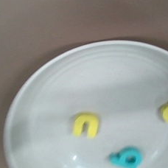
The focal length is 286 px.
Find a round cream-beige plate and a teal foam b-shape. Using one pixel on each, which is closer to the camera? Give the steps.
Round cream-beige plate: pixel (117, 74), depth ≈ 27.0 cm
Teal foam b-shape: pixel (126, 158), depth ≈ 30.6 cm
Depths: 27.0 < 30.6
Closer to the camera: round cream-beige plate
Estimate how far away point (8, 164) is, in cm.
26.9
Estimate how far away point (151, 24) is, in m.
0.263
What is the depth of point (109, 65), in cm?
26.3
